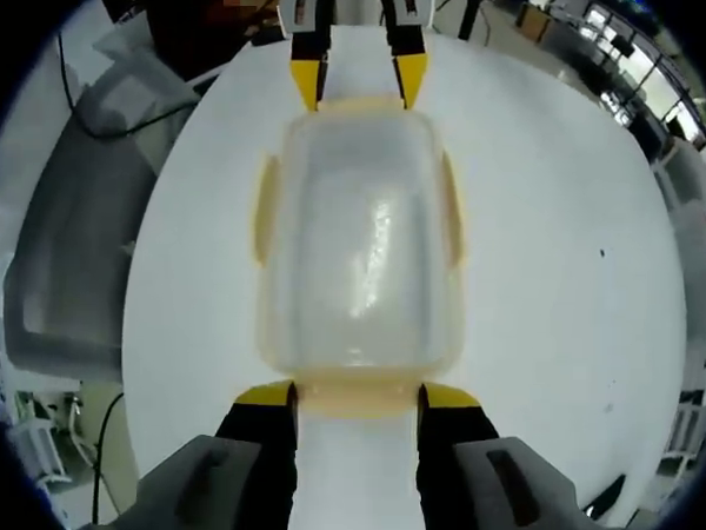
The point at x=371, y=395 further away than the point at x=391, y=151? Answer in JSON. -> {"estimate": false}
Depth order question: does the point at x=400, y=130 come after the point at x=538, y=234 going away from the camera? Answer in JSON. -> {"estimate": true}
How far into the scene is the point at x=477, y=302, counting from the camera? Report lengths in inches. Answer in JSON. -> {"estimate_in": 7.5}
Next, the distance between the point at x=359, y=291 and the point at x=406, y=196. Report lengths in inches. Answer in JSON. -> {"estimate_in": 3.8}
